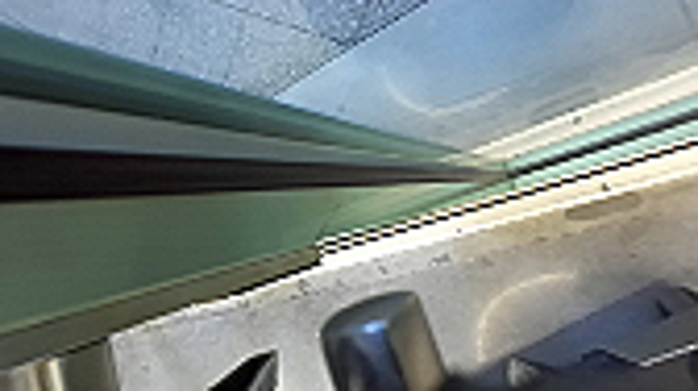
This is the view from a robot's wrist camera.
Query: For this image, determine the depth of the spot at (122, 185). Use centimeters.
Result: Maybe 13.1 centimeters.
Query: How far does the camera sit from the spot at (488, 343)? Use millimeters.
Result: About 1057 millimeters.
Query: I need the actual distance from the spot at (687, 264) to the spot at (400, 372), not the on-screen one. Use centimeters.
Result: Roughly 103.3 centimeters.
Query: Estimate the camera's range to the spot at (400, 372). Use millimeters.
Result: Roughly 117 millimeters.
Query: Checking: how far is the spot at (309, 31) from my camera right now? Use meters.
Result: Close to 1.015 meters.
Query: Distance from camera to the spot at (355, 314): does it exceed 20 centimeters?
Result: No
